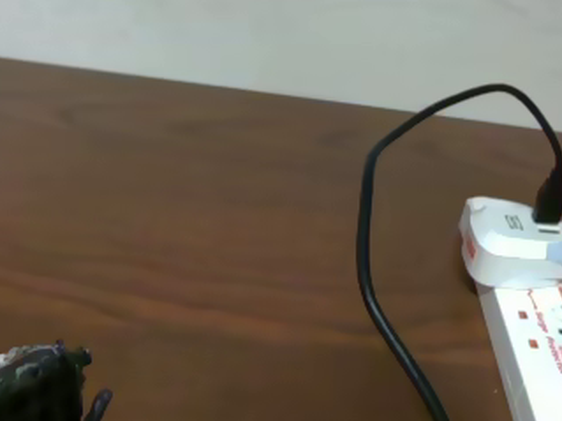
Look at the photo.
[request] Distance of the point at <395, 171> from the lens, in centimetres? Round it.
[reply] 49 cm
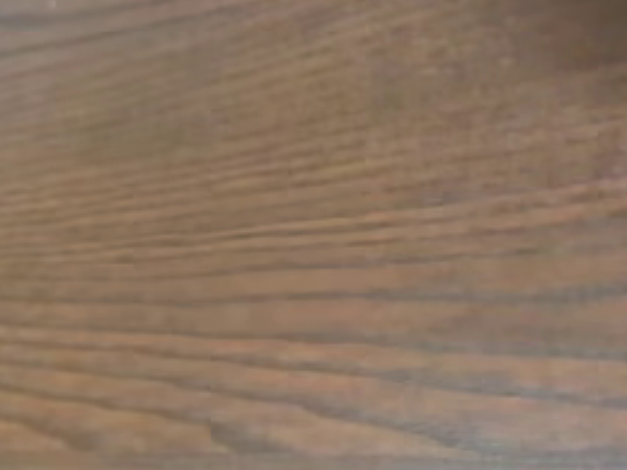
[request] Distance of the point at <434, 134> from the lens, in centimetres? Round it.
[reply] 30 cm
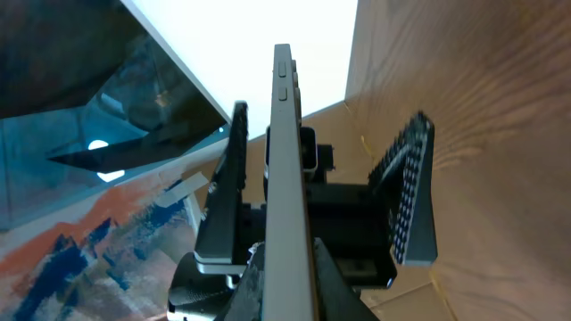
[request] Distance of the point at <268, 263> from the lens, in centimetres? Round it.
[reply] 7 cm
